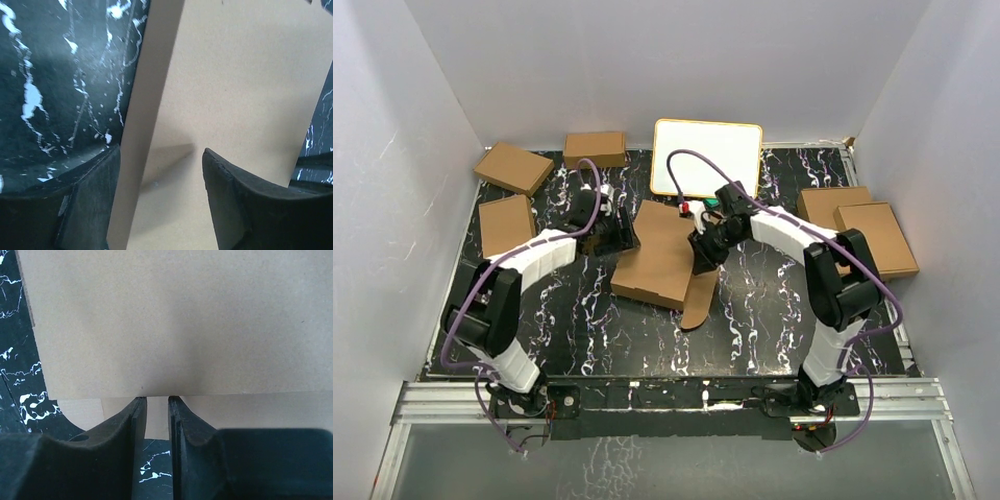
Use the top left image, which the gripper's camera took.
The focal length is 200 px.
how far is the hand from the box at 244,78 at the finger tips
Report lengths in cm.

The gap between the jaw tips and the box at 244,78 is about 8.9 cm.

